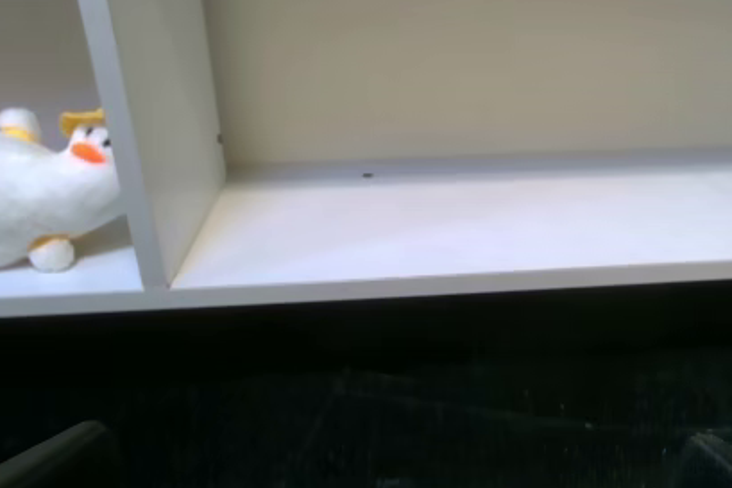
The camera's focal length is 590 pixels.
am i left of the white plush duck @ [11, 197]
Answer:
nope
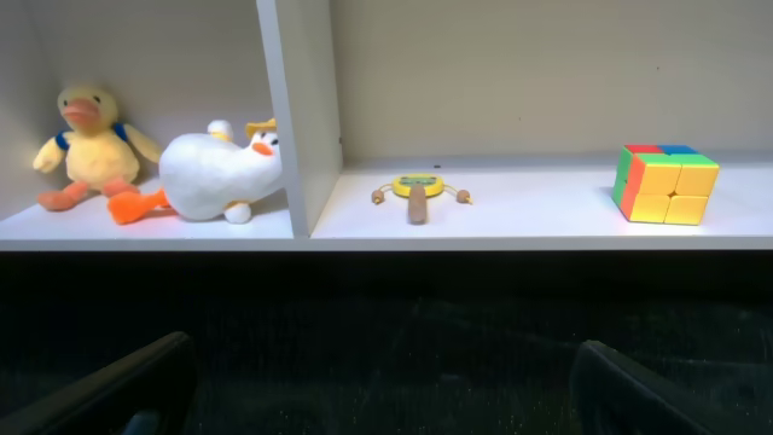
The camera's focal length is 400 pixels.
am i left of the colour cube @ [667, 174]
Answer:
yep
